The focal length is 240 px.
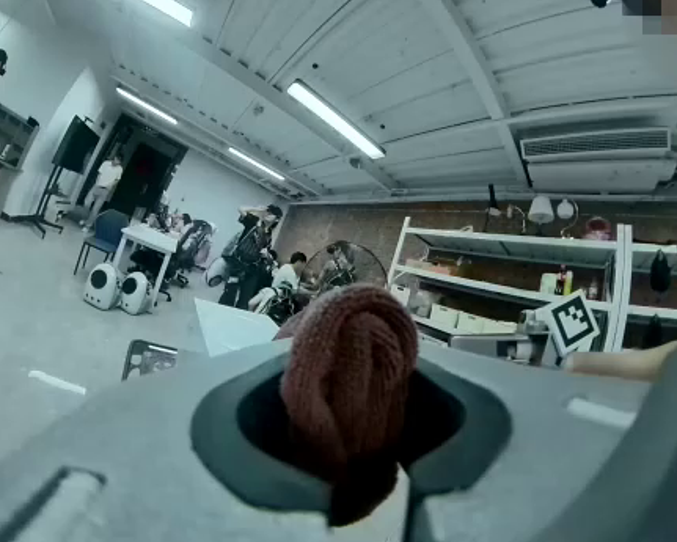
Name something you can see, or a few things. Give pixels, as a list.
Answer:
- bunched cloth [347, 371]

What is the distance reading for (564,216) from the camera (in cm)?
141.8

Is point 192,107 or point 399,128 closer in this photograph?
point 399,128

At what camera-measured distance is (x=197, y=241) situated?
369.2 cm

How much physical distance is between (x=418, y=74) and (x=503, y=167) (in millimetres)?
1560

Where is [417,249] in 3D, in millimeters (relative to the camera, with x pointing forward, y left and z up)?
(3105, -1060, 277)

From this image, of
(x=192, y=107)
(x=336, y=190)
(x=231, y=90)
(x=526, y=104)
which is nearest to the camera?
(x=526, y=104)

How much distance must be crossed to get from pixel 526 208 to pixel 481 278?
95.6 cm

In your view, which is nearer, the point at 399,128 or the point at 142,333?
the point at 142,333

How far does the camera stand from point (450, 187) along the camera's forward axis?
2.889 metres

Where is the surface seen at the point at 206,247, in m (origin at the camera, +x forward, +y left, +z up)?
(3.887, 2.318, 0.345)

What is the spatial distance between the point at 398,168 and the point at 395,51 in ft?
6.490

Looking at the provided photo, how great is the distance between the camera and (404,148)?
266.3cm

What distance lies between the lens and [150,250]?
8.657 ft

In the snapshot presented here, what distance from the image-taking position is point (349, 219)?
4447mm

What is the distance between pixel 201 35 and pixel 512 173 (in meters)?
3.915

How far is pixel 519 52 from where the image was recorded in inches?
36.25

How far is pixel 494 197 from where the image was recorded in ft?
6.392
